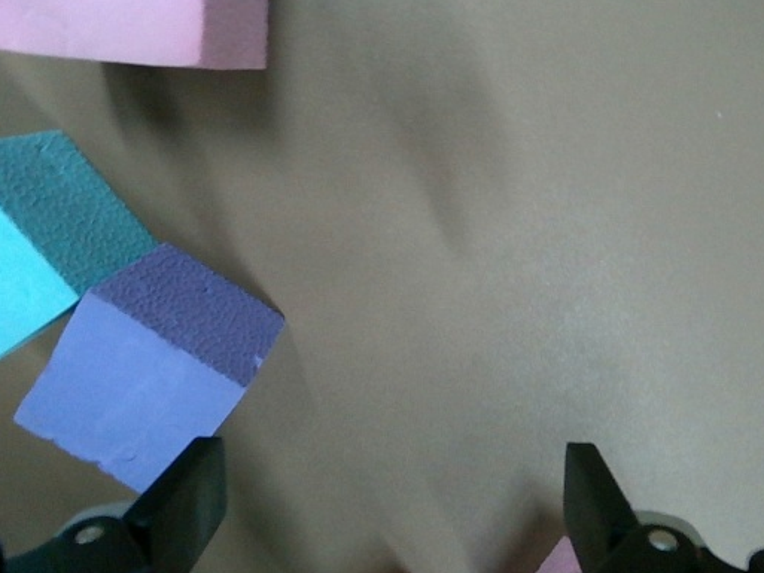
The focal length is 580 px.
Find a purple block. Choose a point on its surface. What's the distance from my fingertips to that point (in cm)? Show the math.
Where the fingertips would meet: at (395, 471), depth ≈ 16.4 cm
Purple block: at (137, 380), depth ≈ 19.1 cm
Ahead = object depth − fingertip depth = 19.1 − 16.4 = 2.7 cm
Right of the fingertips ≈ -8.8 cm
Down from the fingertips ≈ -2.0 cm
Distance = √(ahead² + right² + down²) = √(2.7² + (-8.8)² + (-2.0)²) = 9.4 cm
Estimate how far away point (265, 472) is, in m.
0.270
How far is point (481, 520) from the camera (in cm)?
27.8
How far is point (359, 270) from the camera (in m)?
0.241
